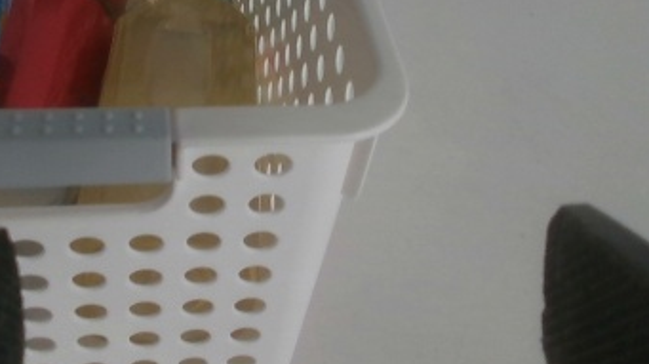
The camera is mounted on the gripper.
(1) How far from the tips of my gripper is the dustbin at x=309, y=0?
Solution: Straight-line range from the fingertips to the dustbin at x=309, y=0: 16.2 cm.
